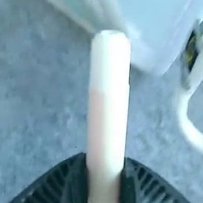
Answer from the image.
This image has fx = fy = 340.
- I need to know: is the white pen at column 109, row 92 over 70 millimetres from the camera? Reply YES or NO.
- YES
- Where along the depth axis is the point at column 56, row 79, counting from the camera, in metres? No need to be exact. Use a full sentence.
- From the viewpoint of this photo, the point at column 56, row 79 is 0.25 metres away.
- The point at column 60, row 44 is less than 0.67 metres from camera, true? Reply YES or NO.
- YES
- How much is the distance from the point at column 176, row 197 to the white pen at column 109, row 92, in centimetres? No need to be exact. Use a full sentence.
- The Euclidean distance from the point at column 176, row 197 to the white pen at column 109, row 92 measures 4 centimetres.
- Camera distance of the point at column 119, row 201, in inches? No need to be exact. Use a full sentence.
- Relative to the camera, the point at column 119, row 201 sits at a depth of 5 inches.
